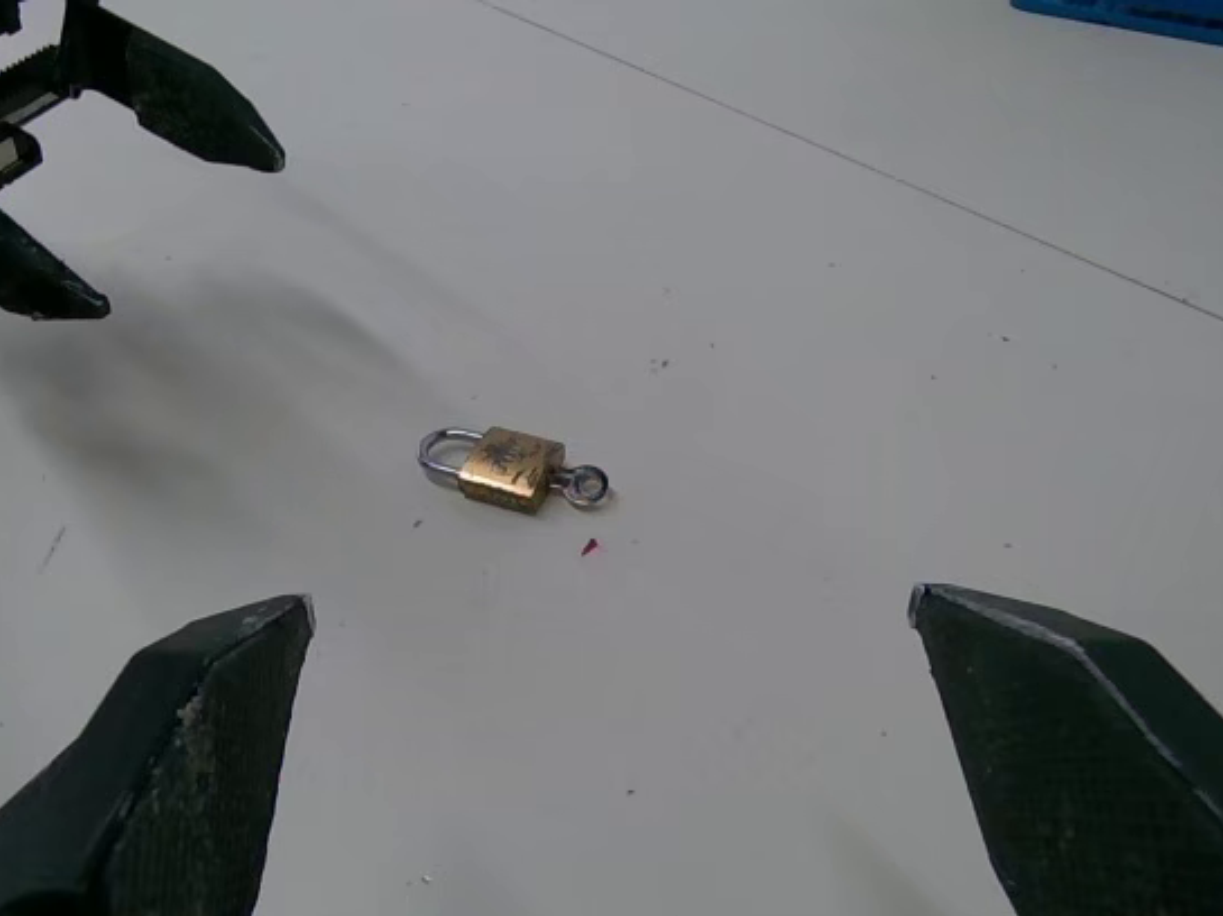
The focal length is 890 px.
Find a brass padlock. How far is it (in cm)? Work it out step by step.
Pixel: (508, 470)
Opposite edges: (419, 446), (607, 493)
Span in the image = √((607 − 419)² + (493 − 446)²) = 194 px
Real span ≈ 5.8 cm
Distance from the camera = focal length × real span / span in the image = 890 × 5.8 / 194 = 26.6 cm
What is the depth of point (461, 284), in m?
0.319
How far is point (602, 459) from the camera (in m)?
0.255
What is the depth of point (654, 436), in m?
0.258
